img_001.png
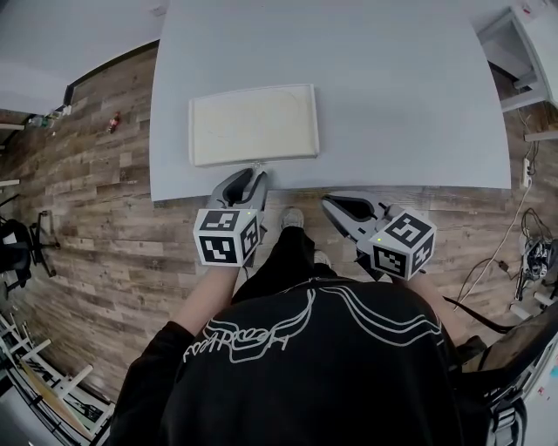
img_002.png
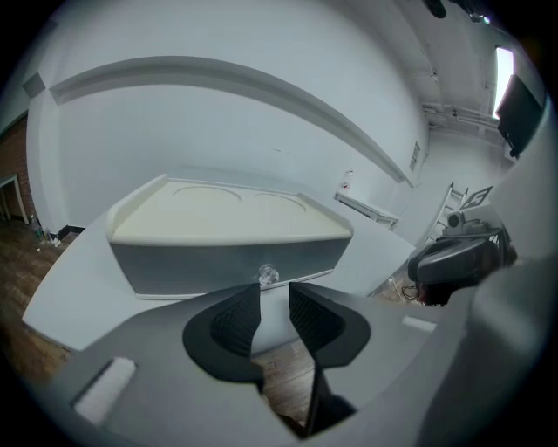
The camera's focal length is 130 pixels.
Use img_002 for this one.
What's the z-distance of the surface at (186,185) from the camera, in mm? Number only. 164
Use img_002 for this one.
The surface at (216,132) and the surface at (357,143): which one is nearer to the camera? surface at (216,132)
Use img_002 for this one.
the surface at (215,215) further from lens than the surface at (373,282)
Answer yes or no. No.
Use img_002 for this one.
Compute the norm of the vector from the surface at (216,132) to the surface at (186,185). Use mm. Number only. 912
